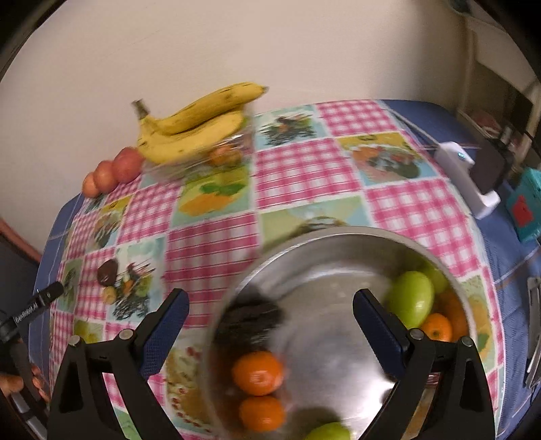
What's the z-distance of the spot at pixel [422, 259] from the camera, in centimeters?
Approximately 14.2 cm

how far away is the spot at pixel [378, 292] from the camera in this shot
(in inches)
Approximately 6.5 in

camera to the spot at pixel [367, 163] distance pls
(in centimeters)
Approximately 23.1 cm

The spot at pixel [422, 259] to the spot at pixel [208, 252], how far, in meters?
Approximately 0.216 m

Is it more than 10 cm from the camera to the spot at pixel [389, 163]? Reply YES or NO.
YES

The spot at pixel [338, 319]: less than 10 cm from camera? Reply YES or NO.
NO

